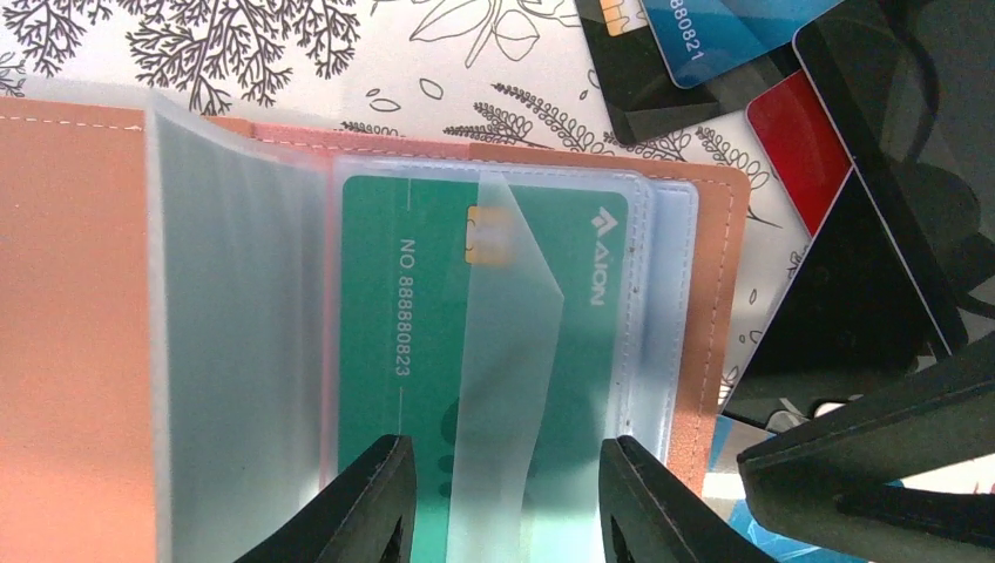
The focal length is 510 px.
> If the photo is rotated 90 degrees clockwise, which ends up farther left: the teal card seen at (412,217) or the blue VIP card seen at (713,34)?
the teal card
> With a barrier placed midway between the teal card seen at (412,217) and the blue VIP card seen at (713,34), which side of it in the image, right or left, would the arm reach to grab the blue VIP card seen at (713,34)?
right
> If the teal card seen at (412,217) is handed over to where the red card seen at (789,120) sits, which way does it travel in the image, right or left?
right
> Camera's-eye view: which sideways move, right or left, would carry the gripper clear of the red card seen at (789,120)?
left
